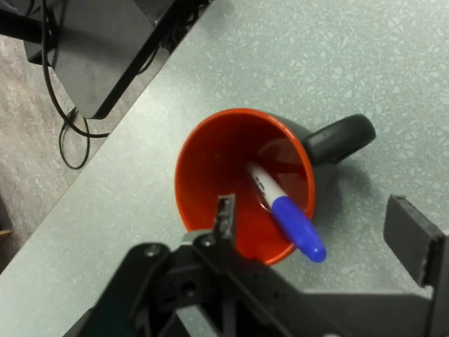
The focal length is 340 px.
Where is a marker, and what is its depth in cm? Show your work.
Pixel: (285, 214)
Opposite edges: (276, 220), (295, 204)
Size in pixels = sqrt((295 - 276)**2 + (220 - 204)**2) = 25 px
Physical size ~ 1.2 cm
Distance = focal length * physical size / size in pixels = 340 * 1.2 / 25 = 16.3 cm
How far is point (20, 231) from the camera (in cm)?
182.0
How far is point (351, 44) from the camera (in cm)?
23.6
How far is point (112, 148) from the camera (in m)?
0.357
